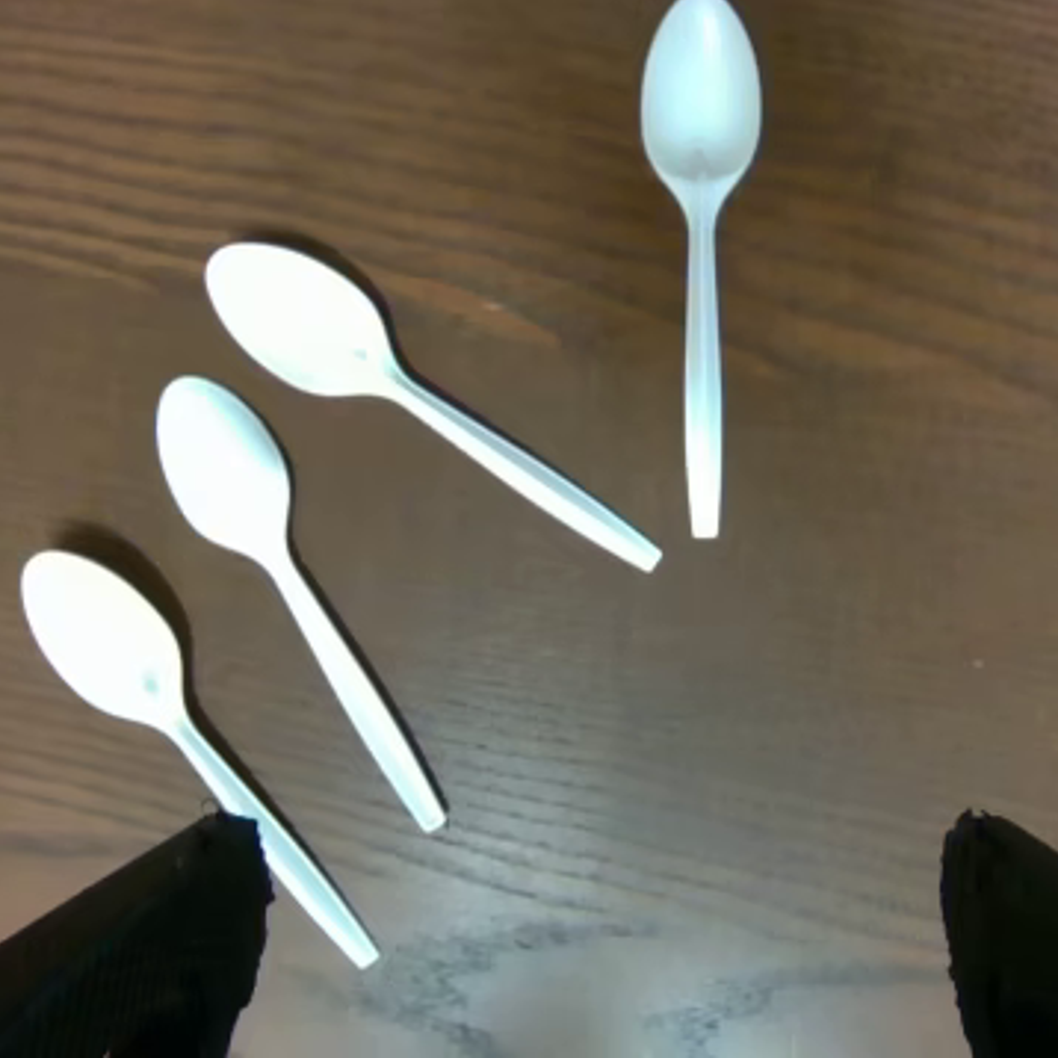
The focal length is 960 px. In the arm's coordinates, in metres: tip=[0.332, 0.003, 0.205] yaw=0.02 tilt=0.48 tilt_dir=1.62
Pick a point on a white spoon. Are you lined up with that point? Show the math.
White spoon: pixel (698, 66)
Where the gripper would land: (600, 645)
Gap right in the image ≈ 0.029 m
Gap up in the image ≈ 0.180 m
Image right, in the arm's axes = (cos(yaw), sin(yaw)) = (cos(0.02), sin(0.02)) = (1.000, 0.020)
Image up, in the arm's axes = (-sin(yaw), cos(yaw)) = (-0.020, 1.000)
Move = gap right * image right + gap up * image up = 0.029 * (1.000, 0.020) + 0.180 * (-0.020, 1.000) = (0.025, 0.181) m
Goal = tip + move = (0.332, 0.003) + (0.025, 0.181) = (0.357, 0.184) m
Length of the move = sqrt(0.025^2 + 0.181^2) = 0.183 m
Lined up (within 0.02 m)? 0.183 >= 0.02, so no
